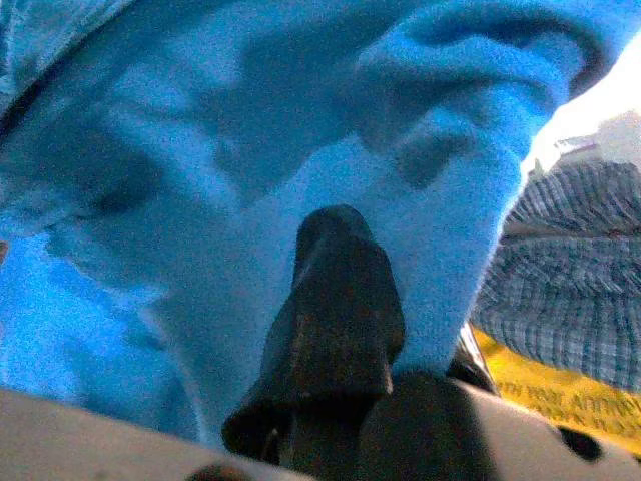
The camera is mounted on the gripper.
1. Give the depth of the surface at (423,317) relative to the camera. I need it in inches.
Roughly 2.5 in from the viewpoint.
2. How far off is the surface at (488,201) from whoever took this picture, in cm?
The surface at (488,201) sits about 6.7 cm away.
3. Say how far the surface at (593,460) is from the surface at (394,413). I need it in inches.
Around 1.2 in, point to point.
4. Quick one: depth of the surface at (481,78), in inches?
Roughly 2.9 in.
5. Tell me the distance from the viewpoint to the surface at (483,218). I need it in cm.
About 6.6 cm from the camera.
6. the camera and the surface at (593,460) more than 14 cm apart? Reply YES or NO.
NO
